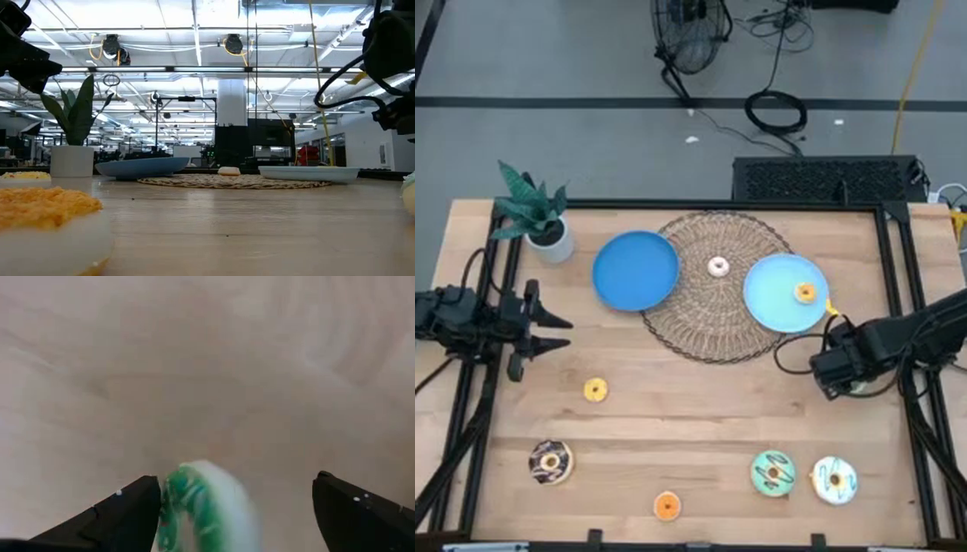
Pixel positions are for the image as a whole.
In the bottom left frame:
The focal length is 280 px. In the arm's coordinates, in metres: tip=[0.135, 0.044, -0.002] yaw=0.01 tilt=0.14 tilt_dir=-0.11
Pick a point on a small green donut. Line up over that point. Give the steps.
Small green donut: at (200, 527)
Spot straight below the gripper: (234, 478)
Gap right in the picture: about -0.015 m
Gap up in the picture: about -0.007 m
Picture right, in the arm's axes = (cos(yaw), sin(yaw)) = (cos(0.01), sin(0.01)) = (1.000, 0.010)
Picture up, in the arm's axes = (-sin(yaw), cos(yaw)) = (-0.010, 1.000)
Move = gap right * picture right + gap up * picture up = -0.015 * (1.000, 0.010) + (-0.007) * (-0.010, 1.000) = (-0.015, -0.007) m
Target = tip + move = (0.135, 0.044) + (-0.015, -0.007) = (0.120, 0.037) m
Distance to move = sqrt((-0.015)^2 + (-0.007)^2) = 0.017 m
Lined up to begin with (within 0.02 m)? 0.017 < 0.02, so yes
